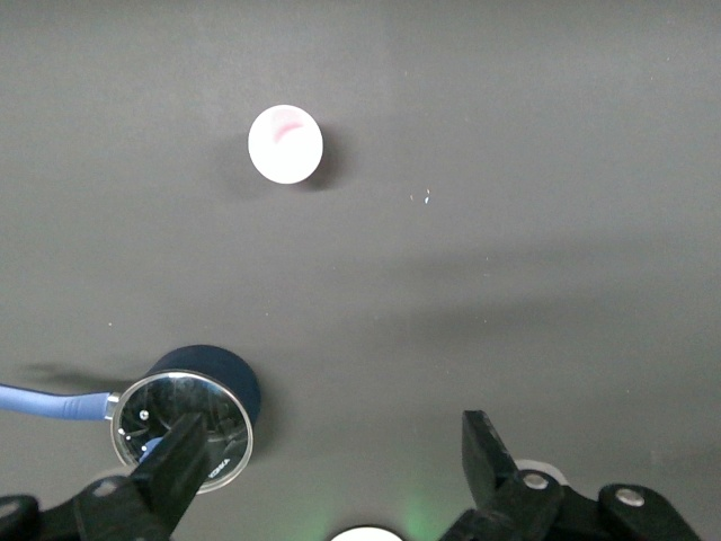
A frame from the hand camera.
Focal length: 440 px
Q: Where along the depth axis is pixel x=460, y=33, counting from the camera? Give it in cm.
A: About 49.2 centimetres
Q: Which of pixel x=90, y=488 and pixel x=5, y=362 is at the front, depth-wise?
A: Pixel x=90, y=488
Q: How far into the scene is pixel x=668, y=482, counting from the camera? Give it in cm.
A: About 65.8 centimetres
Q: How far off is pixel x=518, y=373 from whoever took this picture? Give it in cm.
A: About 60.7 centimetres
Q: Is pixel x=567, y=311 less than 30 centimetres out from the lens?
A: No
